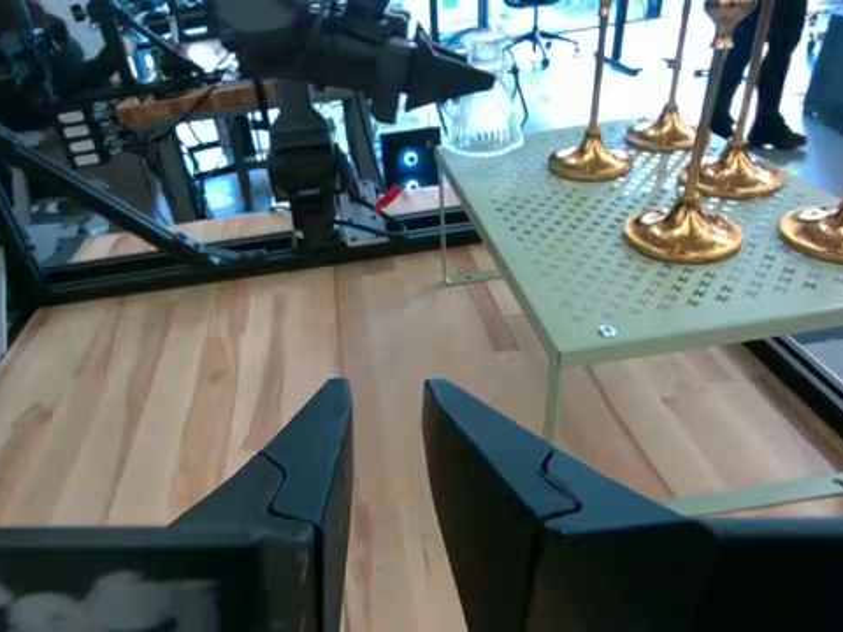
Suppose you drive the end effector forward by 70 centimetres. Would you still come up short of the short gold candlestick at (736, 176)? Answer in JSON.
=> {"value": false}
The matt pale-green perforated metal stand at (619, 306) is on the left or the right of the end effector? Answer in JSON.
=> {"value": "right"}
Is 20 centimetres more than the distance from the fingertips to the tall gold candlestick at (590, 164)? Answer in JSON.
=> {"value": false}
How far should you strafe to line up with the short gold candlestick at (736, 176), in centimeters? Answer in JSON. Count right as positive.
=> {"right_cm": 26.4}
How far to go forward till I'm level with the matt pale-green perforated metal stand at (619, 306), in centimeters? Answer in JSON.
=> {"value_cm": 20.0}
